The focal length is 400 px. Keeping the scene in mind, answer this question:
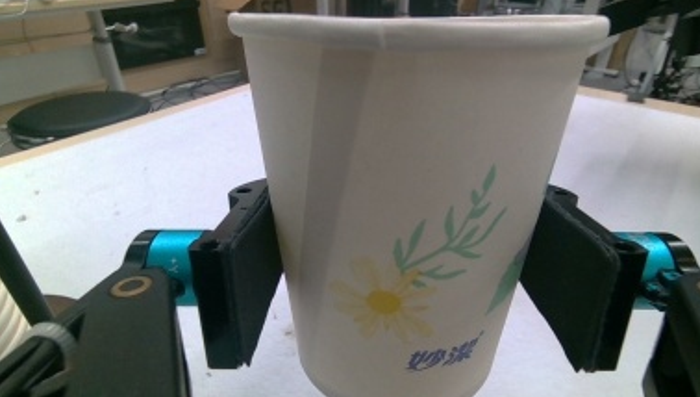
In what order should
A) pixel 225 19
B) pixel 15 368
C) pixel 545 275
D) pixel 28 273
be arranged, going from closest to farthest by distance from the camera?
pixel 15 368, pixel 545 275, pixel 28 273, pixel 225 19

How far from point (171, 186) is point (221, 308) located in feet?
0.821

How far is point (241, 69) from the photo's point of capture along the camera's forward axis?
2800 mm

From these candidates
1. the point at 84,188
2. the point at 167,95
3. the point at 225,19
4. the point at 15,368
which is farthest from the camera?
the point at 225,19

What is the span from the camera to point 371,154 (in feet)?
0.213

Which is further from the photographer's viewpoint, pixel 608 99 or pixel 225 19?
pixel 225 19

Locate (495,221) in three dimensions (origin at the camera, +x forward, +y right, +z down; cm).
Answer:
(7.2, 2.6, 0.4)

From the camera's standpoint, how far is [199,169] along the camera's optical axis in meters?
0.322

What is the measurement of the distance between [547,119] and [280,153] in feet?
0.155

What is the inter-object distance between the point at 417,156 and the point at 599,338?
1.88 inches

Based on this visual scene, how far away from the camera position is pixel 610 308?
69 millimetres

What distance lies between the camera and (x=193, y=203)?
0.281 meters

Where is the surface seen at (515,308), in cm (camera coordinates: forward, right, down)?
(19.9, 8.4, 5.6)

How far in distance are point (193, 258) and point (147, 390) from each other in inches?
1.14

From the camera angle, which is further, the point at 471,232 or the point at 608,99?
the point at 608,99

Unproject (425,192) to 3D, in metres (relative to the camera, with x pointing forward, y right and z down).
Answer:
(0.066, 0.012, -0.001)

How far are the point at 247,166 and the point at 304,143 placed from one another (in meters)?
0.267

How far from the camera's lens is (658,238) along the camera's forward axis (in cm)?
7.6

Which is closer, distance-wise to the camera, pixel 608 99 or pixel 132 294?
pixel 132 294

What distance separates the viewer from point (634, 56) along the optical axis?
2902mm

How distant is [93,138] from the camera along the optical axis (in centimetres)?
37.3

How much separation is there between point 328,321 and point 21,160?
0.367m

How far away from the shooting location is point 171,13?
8.237ft
